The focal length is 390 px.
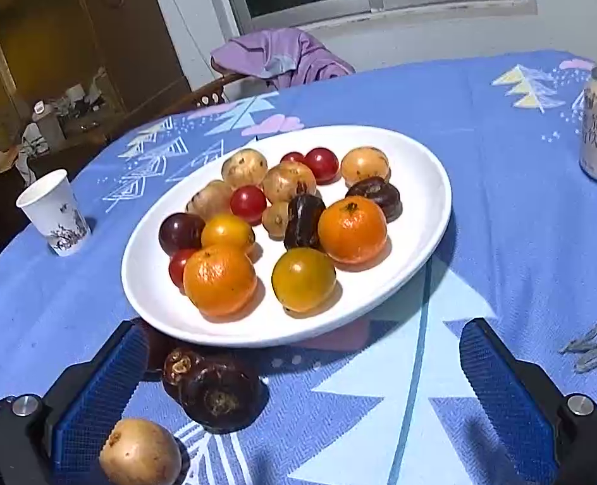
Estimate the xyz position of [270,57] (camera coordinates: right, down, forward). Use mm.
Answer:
(-87, -554, 1080)

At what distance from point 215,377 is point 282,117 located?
416 mm

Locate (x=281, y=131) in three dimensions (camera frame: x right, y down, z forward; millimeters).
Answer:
(-22, -143, 493)

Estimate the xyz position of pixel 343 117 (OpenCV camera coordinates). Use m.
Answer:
(0.057, -0.159, 0.476)

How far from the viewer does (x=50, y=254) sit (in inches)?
16.28

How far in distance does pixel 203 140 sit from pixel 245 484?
0.485 metres

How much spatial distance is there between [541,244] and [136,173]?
0.519 m

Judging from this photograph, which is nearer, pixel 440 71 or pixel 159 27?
pixel 440 71

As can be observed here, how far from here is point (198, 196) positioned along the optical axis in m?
0.317

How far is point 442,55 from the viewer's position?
119.2 cm

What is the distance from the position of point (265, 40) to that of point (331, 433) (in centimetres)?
116.1

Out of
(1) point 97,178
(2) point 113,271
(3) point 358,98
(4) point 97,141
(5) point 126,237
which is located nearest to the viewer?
(2) point 113,271

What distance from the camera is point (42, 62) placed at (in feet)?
4.613

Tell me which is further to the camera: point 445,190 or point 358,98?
point 358,98

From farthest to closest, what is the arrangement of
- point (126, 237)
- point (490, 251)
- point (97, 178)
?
point (97, 178) → point (126, 237) → point (490, 251)

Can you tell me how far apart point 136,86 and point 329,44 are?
718 mm

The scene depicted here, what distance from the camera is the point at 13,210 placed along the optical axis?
1.415 m

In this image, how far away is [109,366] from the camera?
0.286 feet

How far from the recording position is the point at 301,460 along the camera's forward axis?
17.4 cm

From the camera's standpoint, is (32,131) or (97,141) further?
(32,131)

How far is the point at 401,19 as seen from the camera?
117.9cm

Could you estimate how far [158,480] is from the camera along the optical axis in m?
0.159

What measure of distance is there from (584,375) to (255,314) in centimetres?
20.0
